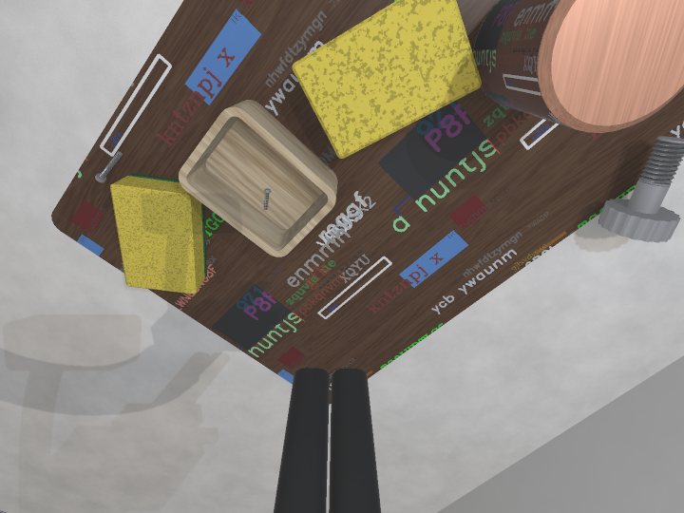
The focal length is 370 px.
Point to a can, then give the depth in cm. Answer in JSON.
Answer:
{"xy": [583, 59], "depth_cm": 16.5}

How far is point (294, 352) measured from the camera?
1.300ft

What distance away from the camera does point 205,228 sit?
0.328 m

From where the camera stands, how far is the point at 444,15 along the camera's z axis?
0.709 feet

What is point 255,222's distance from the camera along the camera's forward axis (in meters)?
0.296

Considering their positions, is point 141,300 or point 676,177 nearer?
point 676,177

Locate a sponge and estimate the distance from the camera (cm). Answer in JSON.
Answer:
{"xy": [389, 72], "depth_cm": 23.1}

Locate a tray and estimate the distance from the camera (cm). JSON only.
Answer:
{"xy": [258, 170], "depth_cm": 30.0}

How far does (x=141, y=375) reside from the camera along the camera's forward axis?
41.8 cm

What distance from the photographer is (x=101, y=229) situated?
331mm

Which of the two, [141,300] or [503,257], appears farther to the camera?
[141,300]

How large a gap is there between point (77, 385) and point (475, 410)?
0.461 metres

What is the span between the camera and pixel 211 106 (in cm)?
28.0

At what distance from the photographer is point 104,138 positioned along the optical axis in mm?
293

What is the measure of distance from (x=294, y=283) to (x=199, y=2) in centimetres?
22.8

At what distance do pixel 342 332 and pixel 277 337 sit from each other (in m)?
0.068

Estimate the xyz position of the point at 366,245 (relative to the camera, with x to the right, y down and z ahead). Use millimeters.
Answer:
(22, -10, 334)

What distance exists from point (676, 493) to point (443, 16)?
534 mm

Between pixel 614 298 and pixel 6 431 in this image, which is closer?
pixel 614 298

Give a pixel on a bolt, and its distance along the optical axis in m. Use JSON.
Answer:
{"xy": [267, 198], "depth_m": 0.307}

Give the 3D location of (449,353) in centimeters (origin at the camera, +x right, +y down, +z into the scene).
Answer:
(11.4, 10.3, 39.4)
